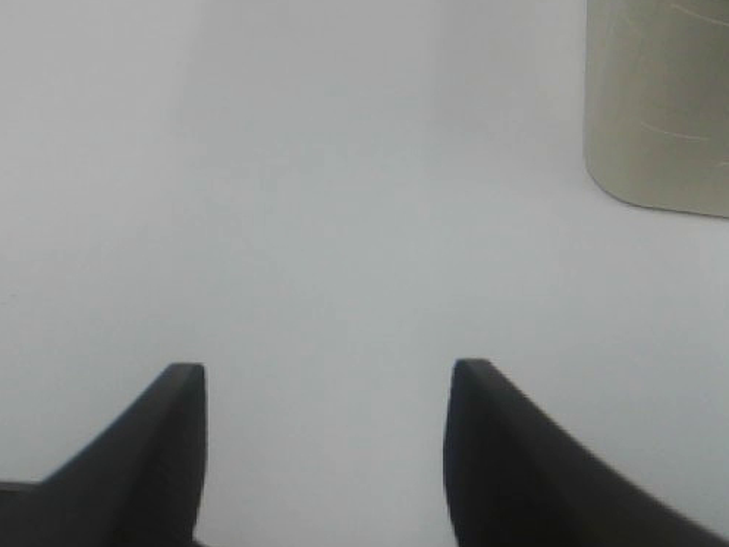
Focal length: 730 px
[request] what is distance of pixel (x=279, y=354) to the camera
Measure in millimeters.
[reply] 349
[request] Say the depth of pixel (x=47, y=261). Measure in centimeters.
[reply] 37.0
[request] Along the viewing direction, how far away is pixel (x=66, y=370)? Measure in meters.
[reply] 0.343
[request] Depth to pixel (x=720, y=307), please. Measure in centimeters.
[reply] 35.9
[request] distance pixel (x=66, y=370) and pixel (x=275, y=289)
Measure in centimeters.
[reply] 10.5
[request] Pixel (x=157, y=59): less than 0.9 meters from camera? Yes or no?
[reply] yes
